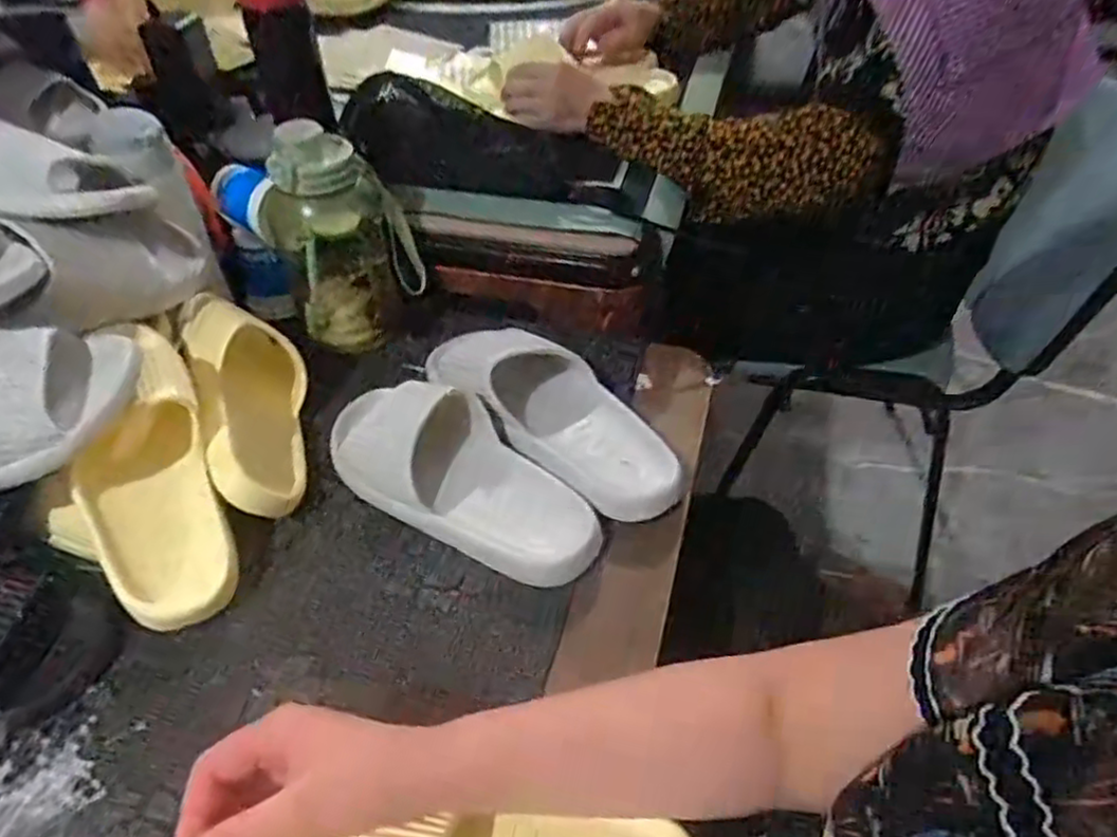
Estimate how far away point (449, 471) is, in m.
0.570
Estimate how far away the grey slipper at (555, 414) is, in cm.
65.3
